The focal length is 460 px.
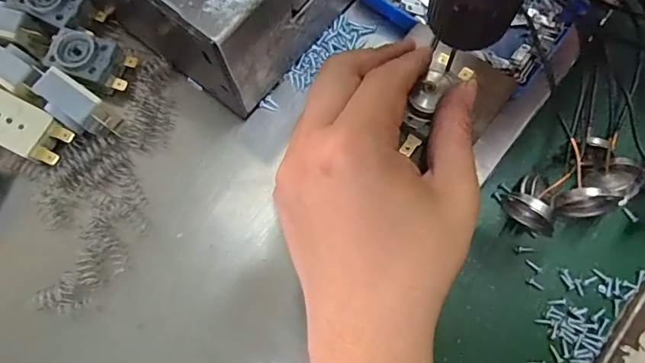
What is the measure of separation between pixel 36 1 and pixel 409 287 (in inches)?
10.40

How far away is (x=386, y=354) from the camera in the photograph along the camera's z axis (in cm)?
17.6

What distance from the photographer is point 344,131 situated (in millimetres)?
177

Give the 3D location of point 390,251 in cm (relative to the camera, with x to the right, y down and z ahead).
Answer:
(2.7, 2.8, 18.1)

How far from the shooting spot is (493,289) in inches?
10.11

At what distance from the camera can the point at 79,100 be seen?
0.794 ft

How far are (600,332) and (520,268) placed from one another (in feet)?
0.17

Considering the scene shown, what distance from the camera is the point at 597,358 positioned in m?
0.24

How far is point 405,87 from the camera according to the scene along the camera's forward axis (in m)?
0.20

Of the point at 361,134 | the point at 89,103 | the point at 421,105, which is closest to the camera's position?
the point at 361,134

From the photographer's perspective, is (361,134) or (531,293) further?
(531,293)

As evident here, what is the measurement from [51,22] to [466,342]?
299 mm

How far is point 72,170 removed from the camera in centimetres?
25.1

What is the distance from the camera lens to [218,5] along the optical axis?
0.637 ft

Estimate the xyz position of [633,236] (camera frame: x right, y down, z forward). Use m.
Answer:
(0.178, 0.031, 0.262)

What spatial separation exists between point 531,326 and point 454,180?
0.11 meters

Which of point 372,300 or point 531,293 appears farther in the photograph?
point 531,293

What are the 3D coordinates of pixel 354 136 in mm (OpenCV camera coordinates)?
(12, -17, 175)

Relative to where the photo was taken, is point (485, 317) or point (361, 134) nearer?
point (361, 134)

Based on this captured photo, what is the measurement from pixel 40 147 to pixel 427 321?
22.0cm

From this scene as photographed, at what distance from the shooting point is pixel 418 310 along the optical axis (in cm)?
18.3

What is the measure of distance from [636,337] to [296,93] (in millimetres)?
230

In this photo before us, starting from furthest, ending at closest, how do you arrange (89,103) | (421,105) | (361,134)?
(89,103), (421,105), (361,134)
